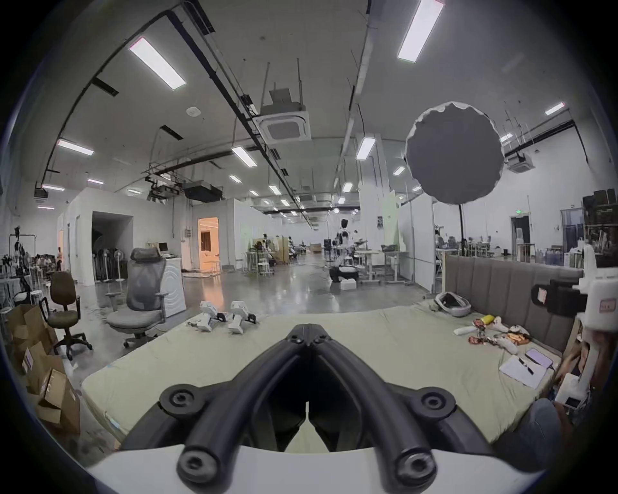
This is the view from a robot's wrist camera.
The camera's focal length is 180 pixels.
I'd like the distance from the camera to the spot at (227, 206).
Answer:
approx. 6.98 m
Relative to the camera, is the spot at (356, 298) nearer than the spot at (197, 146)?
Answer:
yes
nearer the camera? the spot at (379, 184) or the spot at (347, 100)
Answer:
the spot at (347, 100)
